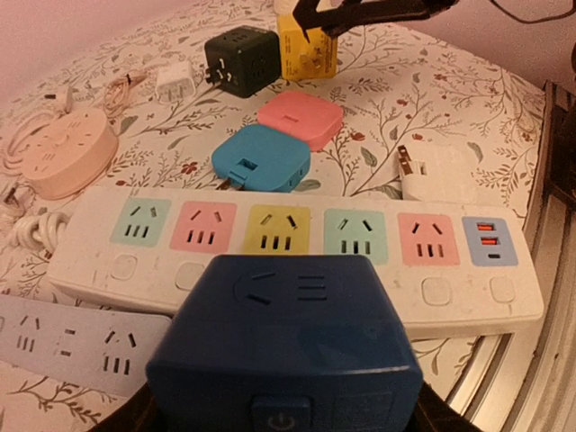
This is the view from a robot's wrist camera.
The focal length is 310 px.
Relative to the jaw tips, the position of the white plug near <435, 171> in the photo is higher.
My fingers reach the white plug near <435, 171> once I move 108 mm right, 26 mm up and 135 mm forward.
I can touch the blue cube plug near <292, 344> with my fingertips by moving 1 mm right, 36 mm up and 20 mm back.
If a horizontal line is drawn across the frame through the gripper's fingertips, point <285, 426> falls below it.
